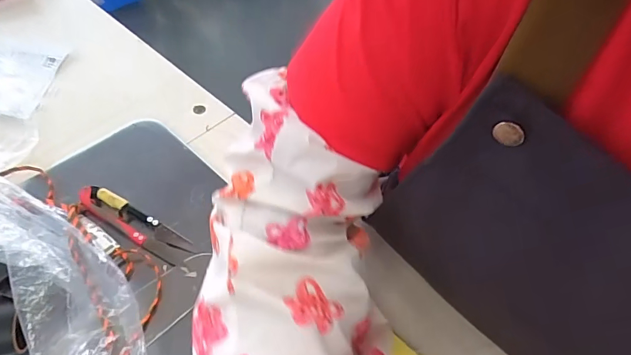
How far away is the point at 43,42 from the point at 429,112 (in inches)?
17.16

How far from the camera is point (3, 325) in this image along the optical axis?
0.825ft

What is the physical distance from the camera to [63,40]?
0.450m

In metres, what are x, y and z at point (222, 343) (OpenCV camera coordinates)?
(-0.050, 0.088, 0.223)

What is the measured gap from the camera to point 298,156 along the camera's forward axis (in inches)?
8.30

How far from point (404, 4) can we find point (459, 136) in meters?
0.061

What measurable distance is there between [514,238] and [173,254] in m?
0.229

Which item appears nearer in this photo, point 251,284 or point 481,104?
point 481,104

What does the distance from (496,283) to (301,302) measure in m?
0.102

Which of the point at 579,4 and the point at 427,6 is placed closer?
the point at 579,4

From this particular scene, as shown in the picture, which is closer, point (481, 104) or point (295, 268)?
point (481, 104)

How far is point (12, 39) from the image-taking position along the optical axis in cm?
44.5

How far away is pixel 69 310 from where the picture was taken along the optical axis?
267mm

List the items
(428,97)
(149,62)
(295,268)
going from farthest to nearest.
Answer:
1. (149,62)
2. (295,268)
3. (428,97)

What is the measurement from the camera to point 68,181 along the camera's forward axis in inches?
13.47

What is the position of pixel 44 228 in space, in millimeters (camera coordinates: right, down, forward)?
(-198, 37, 306)

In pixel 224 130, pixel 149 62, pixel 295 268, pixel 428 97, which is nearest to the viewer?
pixel 428 97

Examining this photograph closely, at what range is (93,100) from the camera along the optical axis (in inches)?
16.12

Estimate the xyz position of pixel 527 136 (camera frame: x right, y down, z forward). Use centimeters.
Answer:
(8.5, -1.6, 16.8)

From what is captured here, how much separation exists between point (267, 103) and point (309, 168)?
0.044 meters

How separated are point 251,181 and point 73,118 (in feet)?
0.830

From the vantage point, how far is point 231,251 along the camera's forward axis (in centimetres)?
22.1

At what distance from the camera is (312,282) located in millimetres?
227
